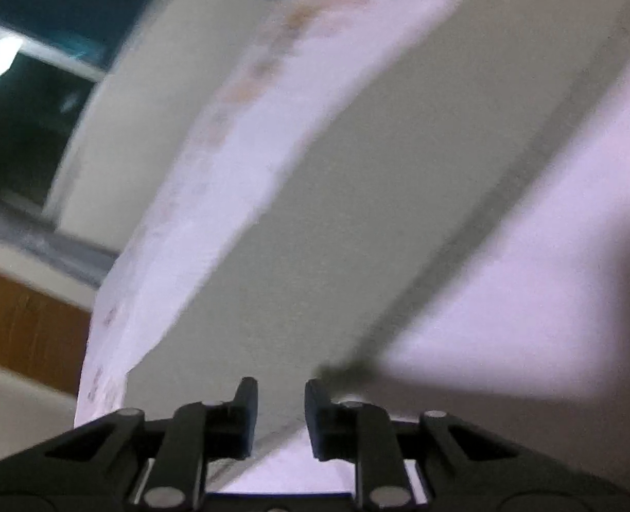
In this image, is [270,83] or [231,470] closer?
[231,470]

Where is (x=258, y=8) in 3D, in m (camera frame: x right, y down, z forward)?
(-0.233, -1.172, 1.519)

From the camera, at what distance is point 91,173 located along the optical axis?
5.470 feet

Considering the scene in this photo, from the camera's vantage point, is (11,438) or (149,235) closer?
(149,235)

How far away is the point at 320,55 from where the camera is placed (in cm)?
42.2

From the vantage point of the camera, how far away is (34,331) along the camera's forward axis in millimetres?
1912

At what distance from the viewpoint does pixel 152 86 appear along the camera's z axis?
156.5 centimetres

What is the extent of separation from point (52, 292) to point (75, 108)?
1.051 metres

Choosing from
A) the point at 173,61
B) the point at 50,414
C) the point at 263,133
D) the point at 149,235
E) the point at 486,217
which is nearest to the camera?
the point at 486,217

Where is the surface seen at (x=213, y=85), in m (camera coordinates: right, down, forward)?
(-0.453, -0.811, 1.630)

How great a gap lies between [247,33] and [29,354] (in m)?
2.339

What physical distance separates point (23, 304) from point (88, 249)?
63.9cm

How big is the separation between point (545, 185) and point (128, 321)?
2.533ft

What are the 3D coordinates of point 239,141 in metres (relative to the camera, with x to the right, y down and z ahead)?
(-0.107, -0.169, 0.537)

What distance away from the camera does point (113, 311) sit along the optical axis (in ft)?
3.398

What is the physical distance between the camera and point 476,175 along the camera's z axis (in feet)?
0.553

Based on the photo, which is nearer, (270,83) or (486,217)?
(486,217)

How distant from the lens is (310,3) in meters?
0.649

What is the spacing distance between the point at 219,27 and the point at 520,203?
179.9 cm

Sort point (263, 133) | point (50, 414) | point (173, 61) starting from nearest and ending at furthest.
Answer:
point (263, 133)
point (173, 61)
point (50, 414)

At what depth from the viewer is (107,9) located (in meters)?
1.358

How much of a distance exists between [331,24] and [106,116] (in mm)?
1547

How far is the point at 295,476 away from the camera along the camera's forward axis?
0.574 feet
